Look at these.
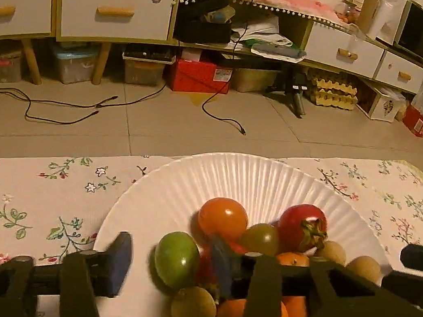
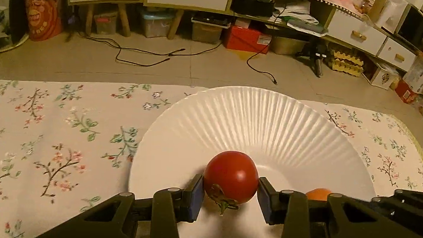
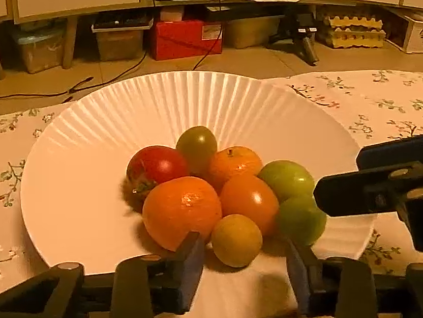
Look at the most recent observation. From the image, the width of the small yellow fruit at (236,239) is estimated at 2.6 cm.
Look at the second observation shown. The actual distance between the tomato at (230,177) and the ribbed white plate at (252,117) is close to 9.9 cm.
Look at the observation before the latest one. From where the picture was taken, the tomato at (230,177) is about 13.6 cm away.
